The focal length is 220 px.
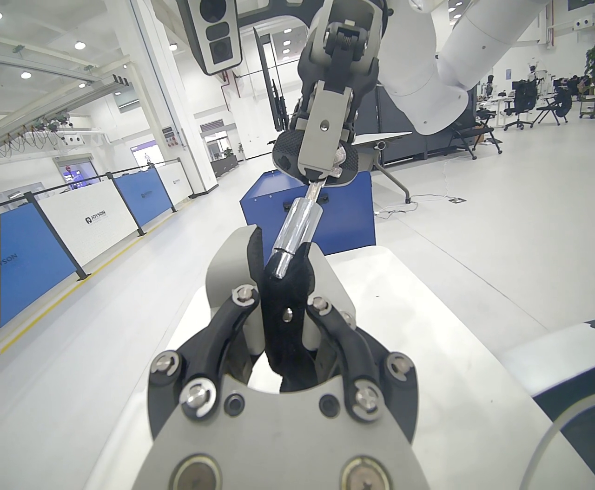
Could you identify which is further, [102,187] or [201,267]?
[102,187]

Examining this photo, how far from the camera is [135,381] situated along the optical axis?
1.159 metres

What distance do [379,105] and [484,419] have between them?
179.29 inches

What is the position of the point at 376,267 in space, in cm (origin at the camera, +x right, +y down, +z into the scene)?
(24.0, 5.0, 57.9)

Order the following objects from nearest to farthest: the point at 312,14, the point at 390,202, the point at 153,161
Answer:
the point at 312,14 → the point at 390,202 → the point at 153,161

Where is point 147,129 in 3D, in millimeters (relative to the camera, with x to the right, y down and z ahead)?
(-3559, -3104, 5586)

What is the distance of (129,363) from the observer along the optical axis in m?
1.286

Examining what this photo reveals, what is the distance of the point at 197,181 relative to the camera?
5973mm

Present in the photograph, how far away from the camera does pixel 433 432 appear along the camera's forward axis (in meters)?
0.251

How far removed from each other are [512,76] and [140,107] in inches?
363.88

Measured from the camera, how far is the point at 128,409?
1.105 ft

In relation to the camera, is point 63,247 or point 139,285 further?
point 63,247

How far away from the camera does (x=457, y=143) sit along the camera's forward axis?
3.980 meters

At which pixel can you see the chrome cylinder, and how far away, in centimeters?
[296, 236], 12.6 centimeters

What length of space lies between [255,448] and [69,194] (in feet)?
13.543

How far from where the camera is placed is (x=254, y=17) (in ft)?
0.545

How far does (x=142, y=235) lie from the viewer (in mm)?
4104

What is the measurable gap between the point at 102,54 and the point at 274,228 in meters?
6.834

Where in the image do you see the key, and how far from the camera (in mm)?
(315,187), 140 mm
